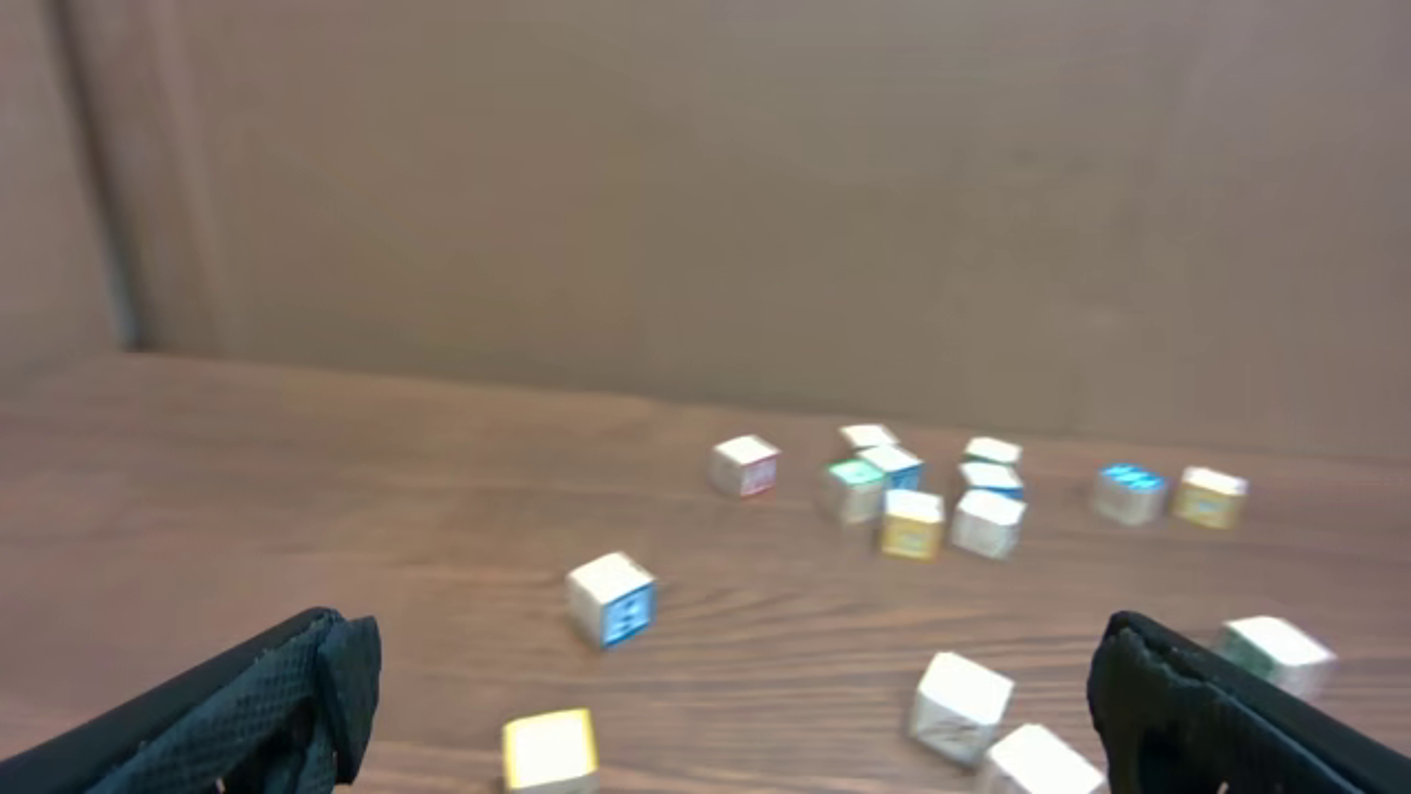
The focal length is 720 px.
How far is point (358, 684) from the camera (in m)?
0.091
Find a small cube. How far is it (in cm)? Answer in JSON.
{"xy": [552, 753], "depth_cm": 26.7}
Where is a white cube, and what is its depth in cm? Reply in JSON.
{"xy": [1026, 750], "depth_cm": 28.6}
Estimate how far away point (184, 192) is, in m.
0.640
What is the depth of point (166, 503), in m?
0.446
